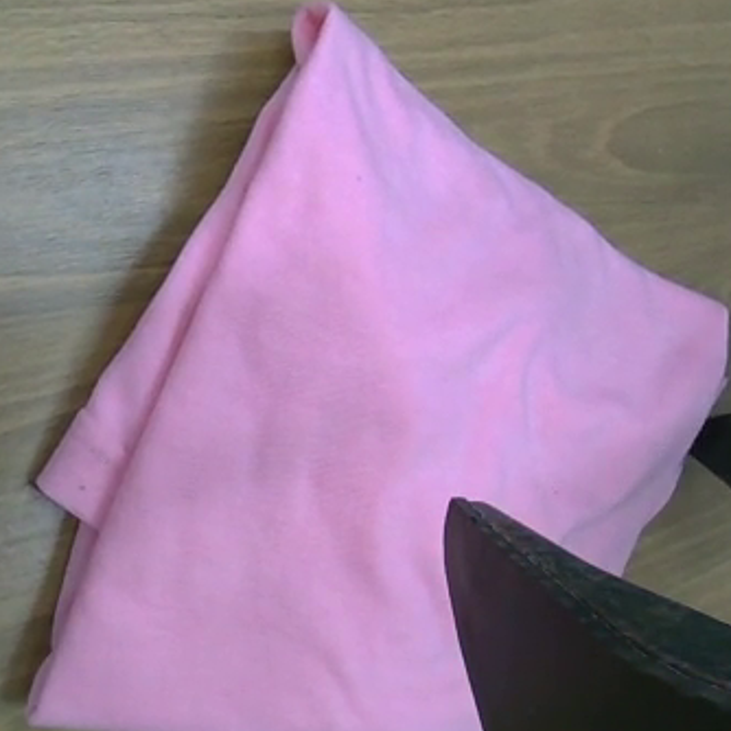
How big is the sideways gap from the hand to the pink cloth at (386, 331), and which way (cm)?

For the pink cloth at (386, 331): 4.6 centimetres right.

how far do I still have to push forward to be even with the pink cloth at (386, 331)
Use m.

0.092 metres along the approach axis.

